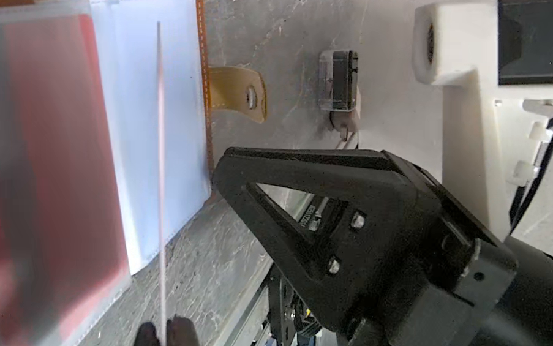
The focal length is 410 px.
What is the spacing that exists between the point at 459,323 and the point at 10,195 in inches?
5.94

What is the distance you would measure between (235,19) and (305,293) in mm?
145

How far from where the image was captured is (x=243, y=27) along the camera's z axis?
0.252 m

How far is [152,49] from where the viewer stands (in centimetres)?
14.8

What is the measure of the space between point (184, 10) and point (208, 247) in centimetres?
12.1

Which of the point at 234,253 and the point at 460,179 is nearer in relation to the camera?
the point at 460,179

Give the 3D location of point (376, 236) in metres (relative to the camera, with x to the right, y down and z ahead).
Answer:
(0.037, 0.022, 0.187)

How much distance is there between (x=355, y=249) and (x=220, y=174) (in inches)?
2.53

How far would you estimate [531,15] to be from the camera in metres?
0.171

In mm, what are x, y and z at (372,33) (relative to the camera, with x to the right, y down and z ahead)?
(133, -195, 644)

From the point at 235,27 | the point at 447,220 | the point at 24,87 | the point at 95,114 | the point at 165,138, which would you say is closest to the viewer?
the point at 24,87

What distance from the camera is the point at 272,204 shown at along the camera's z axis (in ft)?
0.680

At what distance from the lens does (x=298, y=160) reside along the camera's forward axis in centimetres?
20.4

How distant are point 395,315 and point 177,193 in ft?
0.305

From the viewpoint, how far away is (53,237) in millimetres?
104

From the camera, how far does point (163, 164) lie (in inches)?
6.47

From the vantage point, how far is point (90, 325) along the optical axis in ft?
0.408

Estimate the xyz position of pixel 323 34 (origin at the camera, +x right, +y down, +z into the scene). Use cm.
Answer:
(4.5, -13.9, 45.2)

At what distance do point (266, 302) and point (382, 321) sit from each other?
161mm

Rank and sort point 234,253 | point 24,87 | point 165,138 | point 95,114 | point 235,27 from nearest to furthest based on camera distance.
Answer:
point 24,87
point 95,114
point 165,138
point 235,27
point 234,253

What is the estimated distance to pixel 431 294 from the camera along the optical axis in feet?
0.550

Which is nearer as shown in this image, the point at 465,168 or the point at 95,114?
the point at 95,114

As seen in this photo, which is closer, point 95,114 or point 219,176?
point 95,114
